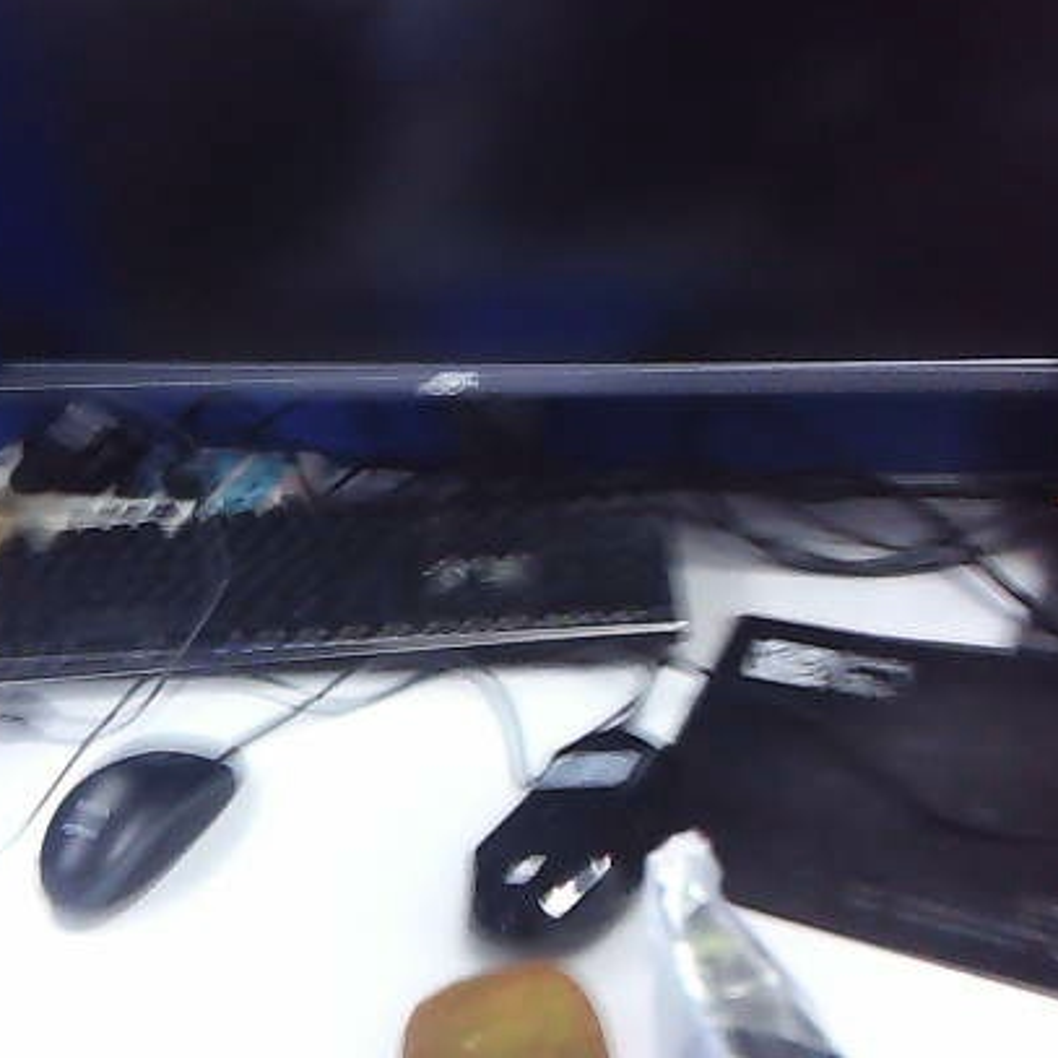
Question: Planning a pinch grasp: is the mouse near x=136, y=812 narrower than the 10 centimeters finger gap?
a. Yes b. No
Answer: a

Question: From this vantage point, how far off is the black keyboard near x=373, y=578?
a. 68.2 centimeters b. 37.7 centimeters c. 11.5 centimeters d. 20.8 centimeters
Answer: a

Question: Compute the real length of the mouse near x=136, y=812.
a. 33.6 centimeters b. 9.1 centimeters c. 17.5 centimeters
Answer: b

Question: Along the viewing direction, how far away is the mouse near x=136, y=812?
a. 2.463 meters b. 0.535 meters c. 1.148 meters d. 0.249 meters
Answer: b

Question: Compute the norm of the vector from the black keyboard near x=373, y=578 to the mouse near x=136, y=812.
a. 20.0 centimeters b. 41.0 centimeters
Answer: a

